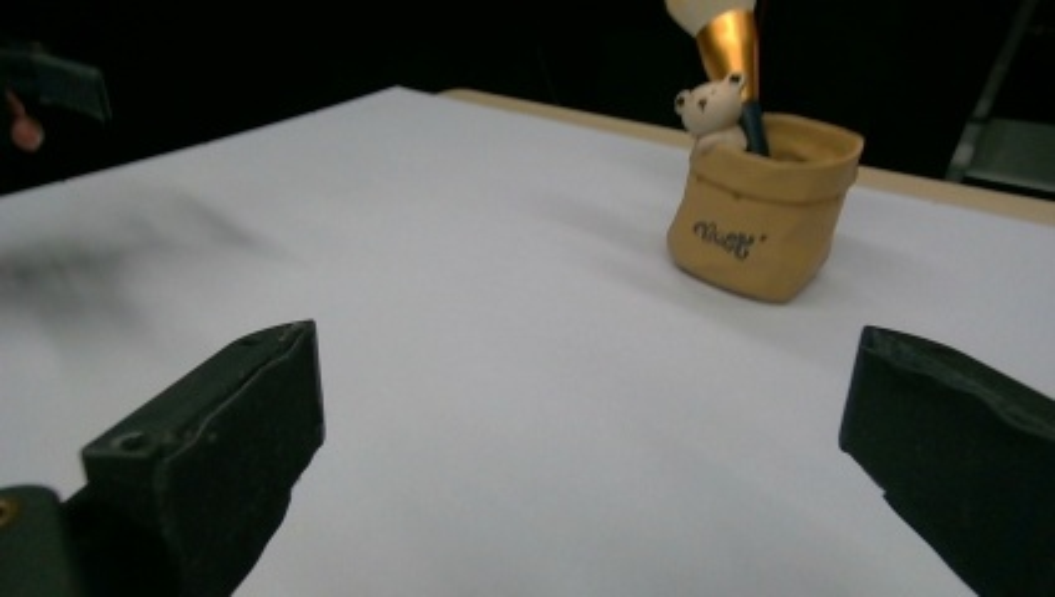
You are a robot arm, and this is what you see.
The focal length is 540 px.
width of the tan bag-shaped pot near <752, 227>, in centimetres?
7.3 cm
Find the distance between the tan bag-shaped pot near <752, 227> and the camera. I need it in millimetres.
261 mm
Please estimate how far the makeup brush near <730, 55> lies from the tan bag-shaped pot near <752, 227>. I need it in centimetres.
9.2 cm
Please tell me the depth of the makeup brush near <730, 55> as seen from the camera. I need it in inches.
10.9 in
